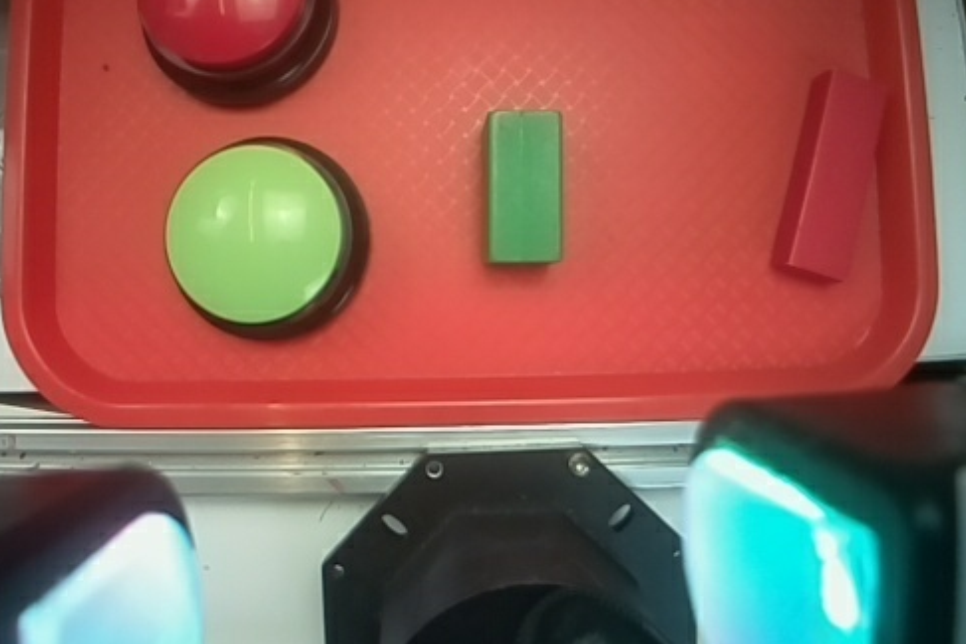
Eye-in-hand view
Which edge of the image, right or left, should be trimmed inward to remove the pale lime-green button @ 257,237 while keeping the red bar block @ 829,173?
left
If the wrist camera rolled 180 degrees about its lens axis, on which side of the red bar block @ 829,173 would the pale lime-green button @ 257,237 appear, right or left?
right
